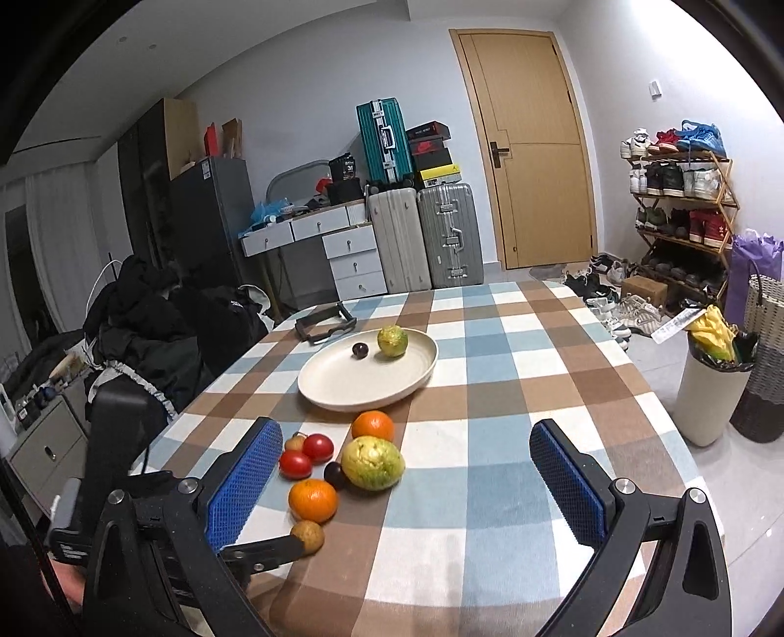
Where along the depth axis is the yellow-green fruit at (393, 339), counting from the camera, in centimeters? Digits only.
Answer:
42.1
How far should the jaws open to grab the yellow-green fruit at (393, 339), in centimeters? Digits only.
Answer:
4.3
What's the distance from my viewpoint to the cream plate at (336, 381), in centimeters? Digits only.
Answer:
41.9
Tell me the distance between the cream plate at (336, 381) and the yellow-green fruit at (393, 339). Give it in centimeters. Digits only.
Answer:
10.1
